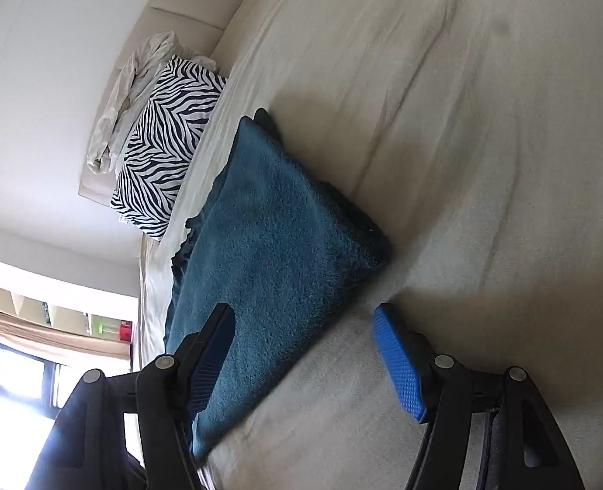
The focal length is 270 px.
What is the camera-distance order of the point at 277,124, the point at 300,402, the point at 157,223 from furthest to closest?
the point at 157,223, the point at 277,124, the point at 300,402

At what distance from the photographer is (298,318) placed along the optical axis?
154 mm

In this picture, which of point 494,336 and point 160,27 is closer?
point 494,336

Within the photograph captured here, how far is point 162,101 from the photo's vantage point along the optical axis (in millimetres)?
657

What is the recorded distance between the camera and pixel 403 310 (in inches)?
4.27

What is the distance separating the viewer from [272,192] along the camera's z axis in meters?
0.20

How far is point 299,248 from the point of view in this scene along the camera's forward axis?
165 millimetres

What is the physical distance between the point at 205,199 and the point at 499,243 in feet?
1.34

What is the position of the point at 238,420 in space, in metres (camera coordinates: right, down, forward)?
(-0.056, 0.156, 0.201)

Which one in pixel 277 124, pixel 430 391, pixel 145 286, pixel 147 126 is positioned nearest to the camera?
pixel 430 391

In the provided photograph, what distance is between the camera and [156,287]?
2.322ft

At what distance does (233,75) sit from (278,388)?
608 millimetres

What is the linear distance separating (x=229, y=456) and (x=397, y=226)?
0.27 meters

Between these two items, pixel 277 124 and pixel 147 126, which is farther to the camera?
pixel 147 126

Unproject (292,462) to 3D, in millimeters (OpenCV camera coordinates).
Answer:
(-6, 145, 138)

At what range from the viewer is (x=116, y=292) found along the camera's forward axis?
187.8cm

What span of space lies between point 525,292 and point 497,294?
0.01m

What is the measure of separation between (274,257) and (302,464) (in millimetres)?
144

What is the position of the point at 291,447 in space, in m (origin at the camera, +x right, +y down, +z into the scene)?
(-0.006, 0.133, 0.142)

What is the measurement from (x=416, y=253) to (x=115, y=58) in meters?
2.04

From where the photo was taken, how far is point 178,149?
2.296 ft

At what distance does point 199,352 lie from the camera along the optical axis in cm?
8.3

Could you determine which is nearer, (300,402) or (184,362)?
(184,362)
